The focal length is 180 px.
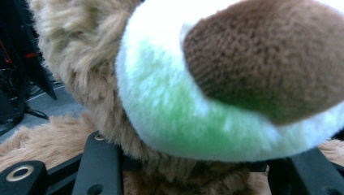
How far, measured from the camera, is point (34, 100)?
165.2cm

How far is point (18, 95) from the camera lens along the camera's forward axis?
1.507 meters

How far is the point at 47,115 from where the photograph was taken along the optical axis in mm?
1508

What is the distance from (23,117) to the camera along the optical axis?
4.817 feet

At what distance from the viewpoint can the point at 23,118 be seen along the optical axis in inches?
57.34

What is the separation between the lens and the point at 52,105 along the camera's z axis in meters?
1.614

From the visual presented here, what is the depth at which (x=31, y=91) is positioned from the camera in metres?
1.763

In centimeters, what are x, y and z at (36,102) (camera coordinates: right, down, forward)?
(-126.3, 4.6, 164.0)

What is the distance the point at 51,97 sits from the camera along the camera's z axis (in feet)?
5.189
